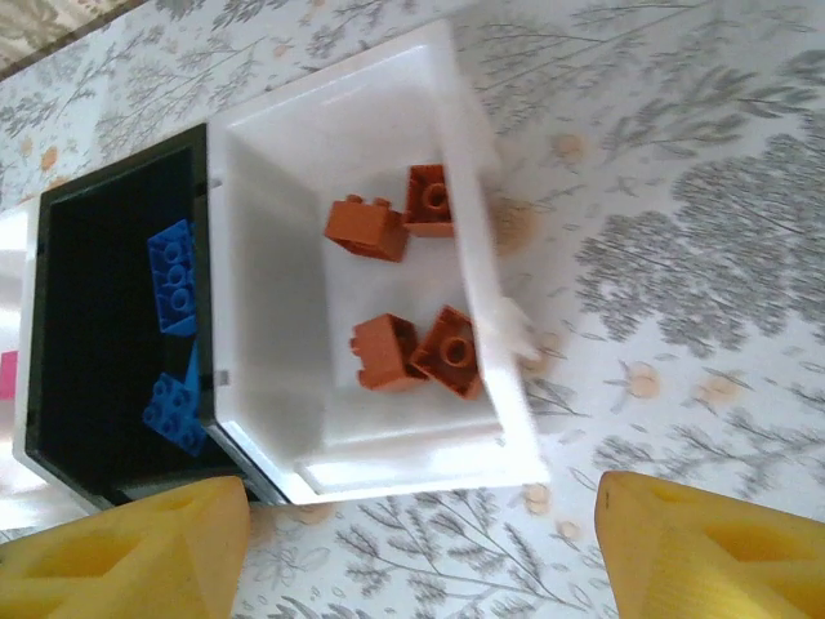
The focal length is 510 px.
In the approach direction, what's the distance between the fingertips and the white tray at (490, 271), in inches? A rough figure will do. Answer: Approx. 4 in
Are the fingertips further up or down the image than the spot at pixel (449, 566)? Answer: Up
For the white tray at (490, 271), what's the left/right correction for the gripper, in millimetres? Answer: 25 mm to the right
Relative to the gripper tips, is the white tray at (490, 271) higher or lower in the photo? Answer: Higher
